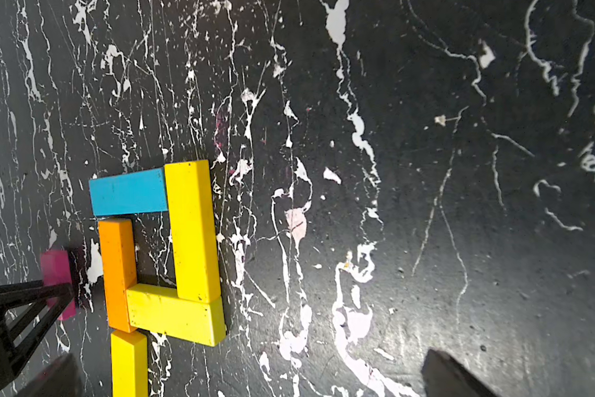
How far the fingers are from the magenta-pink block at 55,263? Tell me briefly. Around 31.0 centimetres to the magenta-pink block at 55,263.
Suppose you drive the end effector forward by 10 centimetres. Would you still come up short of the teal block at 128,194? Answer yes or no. yes
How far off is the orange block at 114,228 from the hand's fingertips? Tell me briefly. I'd put it at 22.2 centimetres.
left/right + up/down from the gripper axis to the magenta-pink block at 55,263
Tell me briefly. Move 19.3 centimetres to the left and 13.6 centimetres down.
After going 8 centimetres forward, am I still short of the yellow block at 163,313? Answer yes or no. yes
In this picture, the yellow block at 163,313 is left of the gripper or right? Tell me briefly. Going by the photo, left.
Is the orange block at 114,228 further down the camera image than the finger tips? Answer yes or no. No.
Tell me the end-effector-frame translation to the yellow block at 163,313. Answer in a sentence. It's 7.1 centimetres to the left, 11.9 centimetres down and 12.8 centimetres forward.
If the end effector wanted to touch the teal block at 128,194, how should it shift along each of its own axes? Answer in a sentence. It's 10.0 centimetres to the left, 4.9 centimetres down and 17.3 centimetres forward in the gripper's frame.
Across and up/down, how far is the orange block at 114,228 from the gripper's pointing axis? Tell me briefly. Go 11.6 centimetres to the left and 7.9 centimetres down.
